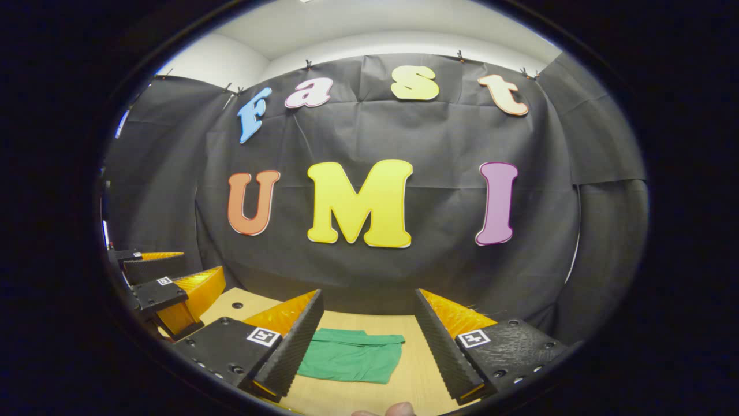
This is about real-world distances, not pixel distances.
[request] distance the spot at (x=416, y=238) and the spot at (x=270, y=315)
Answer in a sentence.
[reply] I get 0.51 meters.
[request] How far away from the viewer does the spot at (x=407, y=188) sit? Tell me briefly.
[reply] About 0.56 meters from the camera.
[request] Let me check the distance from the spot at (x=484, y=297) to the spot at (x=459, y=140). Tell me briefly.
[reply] Around 0.68 meters, point to point.
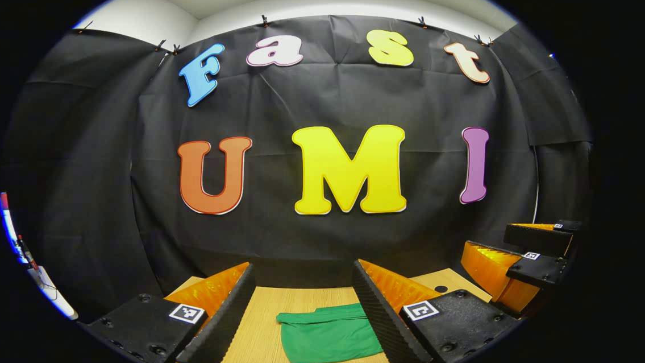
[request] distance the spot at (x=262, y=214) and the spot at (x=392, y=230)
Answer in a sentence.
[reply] I get 0.38 meters.
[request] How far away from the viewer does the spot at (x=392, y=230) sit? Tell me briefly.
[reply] About 0.49 meters from the camera.
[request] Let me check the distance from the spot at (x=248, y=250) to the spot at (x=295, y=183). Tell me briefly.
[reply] Around 0.27 meters, point to point.
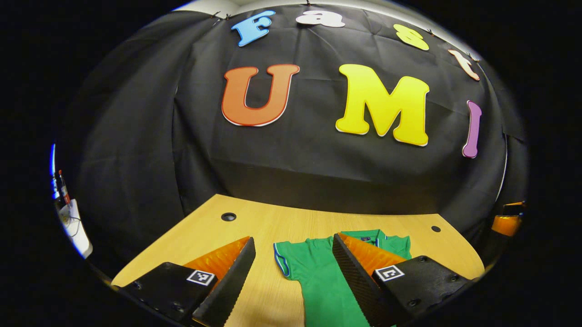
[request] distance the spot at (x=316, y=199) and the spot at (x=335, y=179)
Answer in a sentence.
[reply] I get 0.11 meters.
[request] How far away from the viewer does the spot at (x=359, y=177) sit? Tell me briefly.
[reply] About 0.45 meters from the camera.
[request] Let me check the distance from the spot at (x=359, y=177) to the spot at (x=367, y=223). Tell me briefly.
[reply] Around 0.20 meters, point to point.
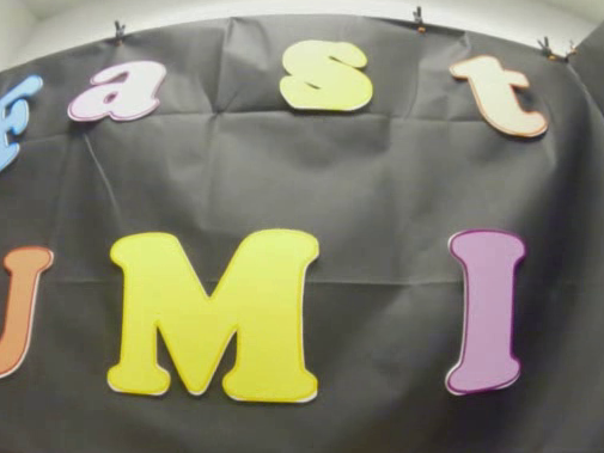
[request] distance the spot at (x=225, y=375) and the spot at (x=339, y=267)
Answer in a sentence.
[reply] I get 0.27 meters.
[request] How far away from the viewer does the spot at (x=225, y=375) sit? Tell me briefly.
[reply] About 0.53 meters from the camera.
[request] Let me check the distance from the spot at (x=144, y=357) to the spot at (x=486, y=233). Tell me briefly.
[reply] Around 0.63 meters, point to point.
